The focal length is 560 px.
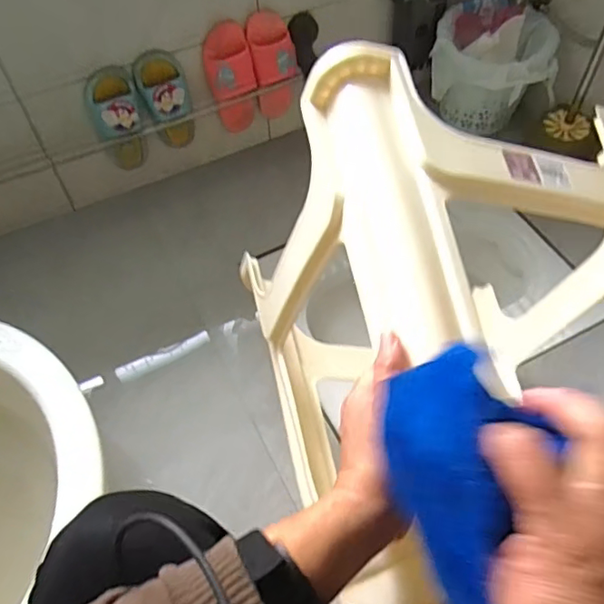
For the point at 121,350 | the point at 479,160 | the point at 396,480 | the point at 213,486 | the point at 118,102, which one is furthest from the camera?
the point at 121,350

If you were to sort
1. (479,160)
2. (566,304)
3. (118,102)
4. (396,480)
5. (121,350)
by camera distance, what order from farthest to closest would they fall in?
(121,350), (118,102), (566,304), (479,160), (396,480)

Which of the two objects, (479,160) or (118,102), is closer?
(479,160)

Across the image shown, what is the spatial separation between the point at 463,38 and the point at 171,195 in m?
0.736

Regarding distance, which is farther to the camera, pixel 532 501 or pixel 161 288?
pixel 161 288

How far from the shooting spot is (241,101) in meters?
1.135

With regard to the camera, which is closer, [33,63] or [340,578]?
[340,578]

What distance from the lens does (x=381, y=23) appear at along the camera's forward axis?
1221 mm

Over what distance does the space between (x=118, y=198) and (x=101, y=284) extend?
189 millimetres

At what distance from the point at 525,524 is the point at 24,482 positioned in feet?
4.627

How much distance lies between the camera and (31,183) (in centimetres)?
108.3

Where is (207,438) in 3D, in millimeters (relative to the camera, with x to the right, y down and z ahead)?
(-157, 226, 925)

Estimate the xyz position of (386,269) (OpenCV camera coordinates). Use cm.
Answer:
(6.8, -2.6, 45.2)

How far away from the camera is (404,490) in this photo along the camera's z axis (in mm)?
301

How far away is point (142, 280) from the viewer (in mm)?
1227

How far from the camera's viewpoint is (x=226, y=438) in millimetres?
928

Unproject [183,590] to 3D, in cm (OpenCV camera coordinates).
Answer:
(-6.7, 16.5, 31.9)

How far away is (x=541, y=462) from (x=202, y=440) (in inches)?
28.95

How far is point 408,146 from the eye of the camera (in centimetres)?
47.6

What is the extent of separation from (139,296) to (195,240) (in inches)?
6.80

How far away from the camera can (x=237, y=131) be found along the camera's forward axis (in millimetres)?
1209

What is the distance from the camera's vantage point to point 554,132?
1115 mm

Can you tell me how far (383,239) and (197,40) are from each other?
2.553 feet
